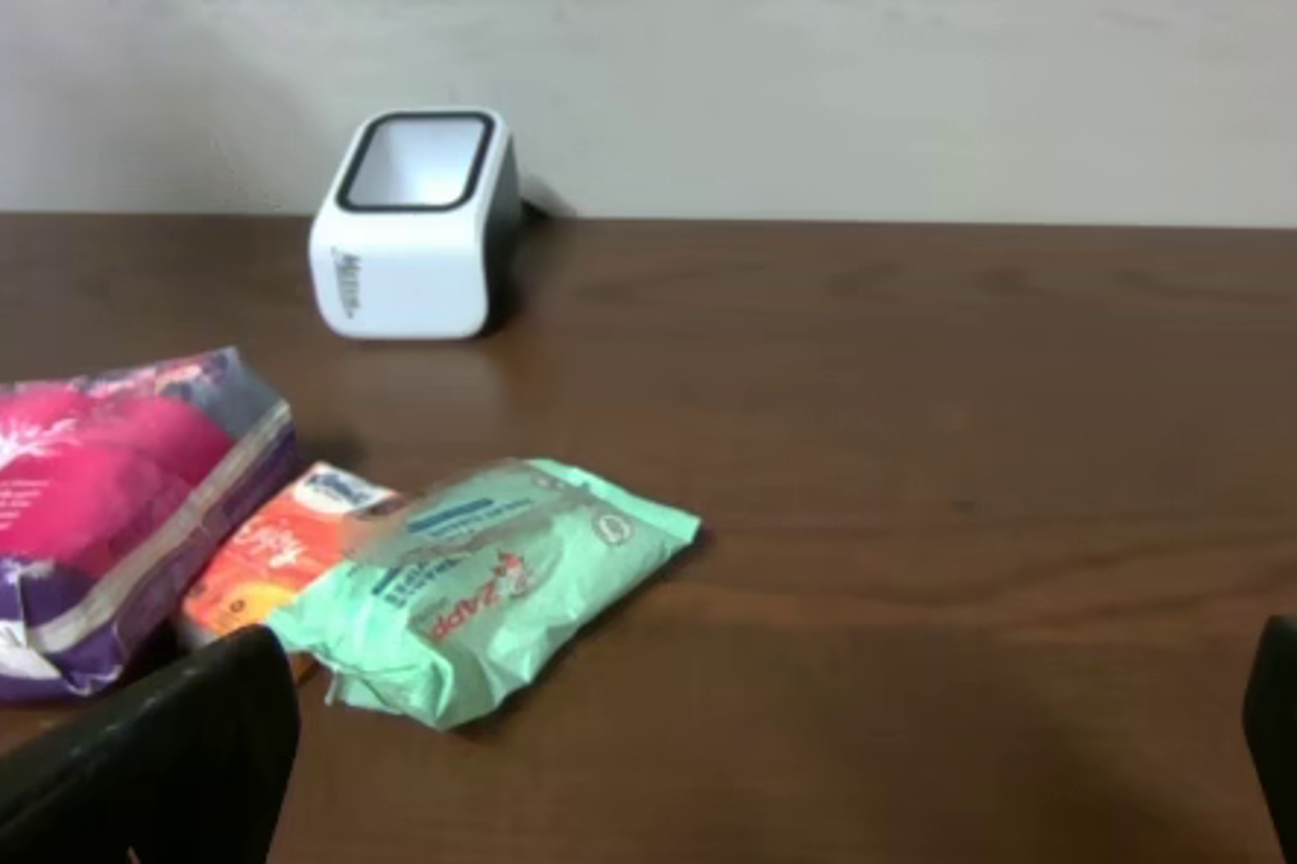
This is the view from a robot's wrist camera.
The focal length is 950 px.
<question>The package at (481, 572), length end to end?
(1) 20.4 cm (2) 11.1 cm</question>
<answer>2</answer>
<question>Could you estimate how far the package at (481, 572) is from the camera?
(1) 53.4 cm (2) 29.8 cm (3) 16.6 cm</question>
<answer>2</answer>
